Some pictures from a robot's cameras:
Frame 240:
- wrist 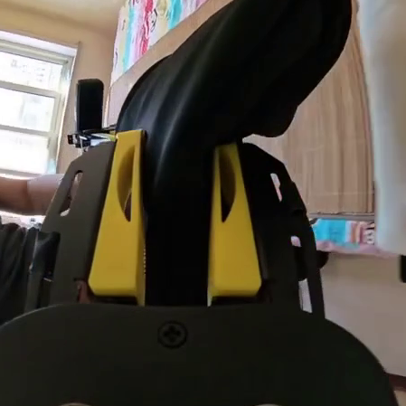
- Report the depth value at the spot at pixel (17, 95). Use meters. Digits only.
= 1.64
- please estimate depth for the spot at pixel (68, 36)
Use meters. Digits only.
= 1.61
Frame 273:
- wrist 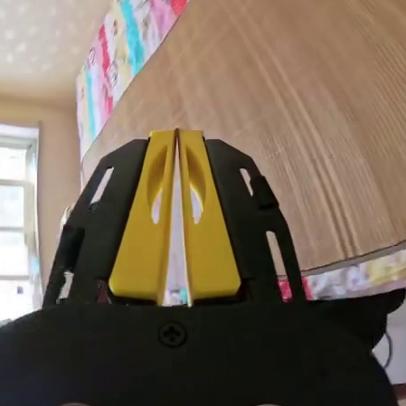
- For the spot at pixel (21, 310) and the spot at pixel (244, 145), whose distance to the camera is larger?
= spot at pixel (21, 310)
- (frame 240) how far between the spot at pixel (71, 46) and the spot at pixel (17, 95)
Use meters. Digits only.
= 0.63
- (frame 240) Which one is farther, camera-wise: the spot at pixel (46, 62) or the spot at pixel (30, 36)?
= spot at pixel (46, 62)
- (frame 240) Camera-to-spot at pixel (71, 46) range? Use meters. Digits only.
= 1.63
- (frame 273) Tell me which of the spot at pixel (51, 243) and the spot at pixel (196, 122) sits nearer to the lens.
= spot at pixel (196, 122)
